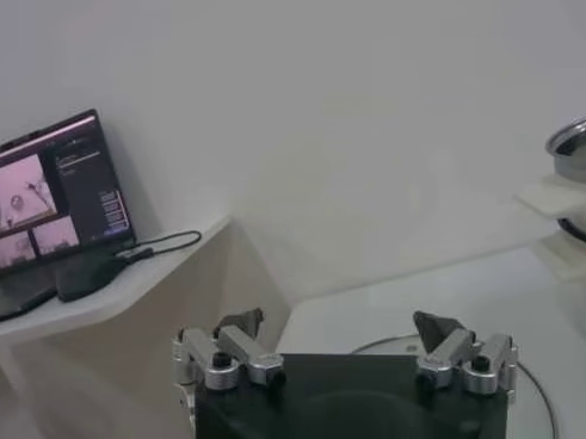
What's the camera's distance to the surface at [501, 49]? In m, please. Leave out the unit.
0.576
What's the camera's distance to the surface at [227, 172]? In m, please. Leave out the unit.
0.730
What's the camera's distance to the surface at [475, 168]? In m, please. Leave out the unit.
0.628
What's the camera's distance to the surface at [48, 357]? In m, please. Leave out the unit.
0.958
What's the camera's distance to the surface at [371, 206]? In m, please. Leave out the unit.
0.684
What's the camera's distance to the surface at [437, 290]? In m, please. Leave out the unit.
0.609
